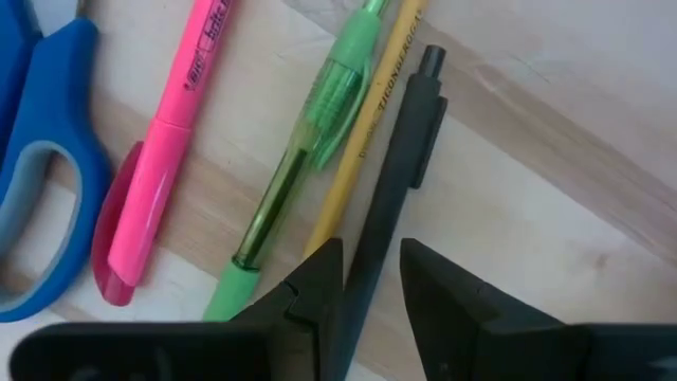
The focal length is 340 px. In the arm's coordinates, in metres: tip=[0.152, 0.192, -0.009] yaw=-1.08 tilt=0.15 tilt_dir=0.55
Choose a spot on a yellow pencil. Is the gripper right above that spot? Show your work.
Yellow pencil: pixel (364, 126)
Where the gripper would land: (371, 244)
Error right in the picture ≈ -0.003 m
Error up in the picture ≈ 0.039 m
Picture right, in the arm's axes = (cos(yaw), sin(yaw)) = (cos(-1.08), sin(-1.08)) = (0.471, -0.882)
Picture up, in the arm's axes = (-sin(yaw), cos(yaw)) = (0.882, 0.471)
Move = error right · picture right + error up · picture up = -0.003 · (0.471, -0.882) + 0.039 · (0.882, 0.471) = (0.033, 0.021) m
New position = tip + move = (0.152, 0.192) + (0.033, 0.021) = (0.185, 0.213) m
Length of the move = √(0.033² + 0.021²) = 0.039 m
Lined up (within 0.02 m)? 0.039 ≥ 0.02, so no
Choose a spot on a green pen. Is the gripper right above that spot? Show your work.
Green pen: pixel (307, 138)
Where the gripper would land: (371, 244)
Error right in the picture ≈ -0.022 m
Error up in the picture ≈ 0.035 m
Picture right, in the arm's axes = (cos(yaw), sin(yaw)) = (cos(-1.08), sin(-1.08)) = (0.471, -0.882)
Picture up, in the arm's axes = (-sin(yaw), cos(yaw)) = (0.882, 0.471)
Move = error right · picture right + error up · picture up = -0.022 · (0.471, -0.882) + 0.035 · (0.882, 0.471) = (0.021, 0.036) m
New position = tip + move = (0.152, 0.192) + (0.021, 0.036) = (0.173, 0.228) m
Length of the move = √(0.021² + 0.036²) = 0.042 m
Lined up (within 0.02 m)? 0.042 ≥ 0.02, so no
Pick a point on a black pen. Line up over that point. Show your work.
Black pen: pixel (383, 201)
Where the gripper would land: (371, 244)
Error right in the picture ≈ 0.004 m
Error up in the picture ≈ 0.015 m
Picture right, in the arm's axes = (cos(yaw), sin(yaw)) = (cos(-1.08), sin(-1.08)) = (0.471, -0.882)
Picture up, in the arm's axes = (-sin(yaw), cos(yaw)) = (0.882, 0.471)
Move = error right · picture right + error up · picture up = 0.004 · (0.471, -0.882) + 0.015 · (0.882, 0.471) = (0.015, 0.004) m
New position = tip + move = (0.152, 0.192) + (0.015, 0.004) = (0.167, 0.196) m
Length of the move = √(0.015² + 0.004²) = 0.016 m
Lined up before the move (within 0.02 m)? 0.016 < 0.02, so yes
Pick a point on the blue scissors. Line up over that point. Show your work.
Blue scissors: pixel (43, 168)
Where the gripper would land: (371, 244)
Error right in the picture ≈ -0.109 m
Error up in the picture ≈ 0.025 m
Picture right, in the arm's axes = (cos(yaw), sin(yaw)) = (cos(-1.08), sin(-1.08)) = (0.471, -0.882)
Picture up, in the arm's axes = (-sin(yaw), cos(yaw)) = (0.882, 0.471)
Move = error right · picture right + error up · picture up = -0.109 · (0.471, -0.882) + 0.025 · (0.882, 0.471) = (-0.029, 0.108) m
New position = tip + move = (0.152, 0.192) + (-0.029, 0.108) = (0.123, 0.300) m
Length of the move = √((-0.029)² + 0.108²) = 0.112 m
Lined up before the move (within 0.02 m)? 0.112 ≥ 0.02, so no
